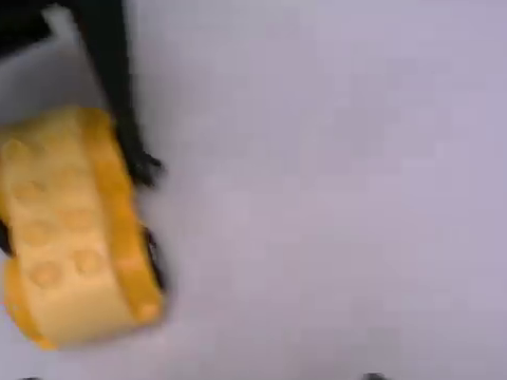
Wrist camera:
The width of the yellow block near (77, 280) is 4.7 centimeters.
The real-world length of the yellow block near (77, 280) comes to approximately 8.7 centimeters.
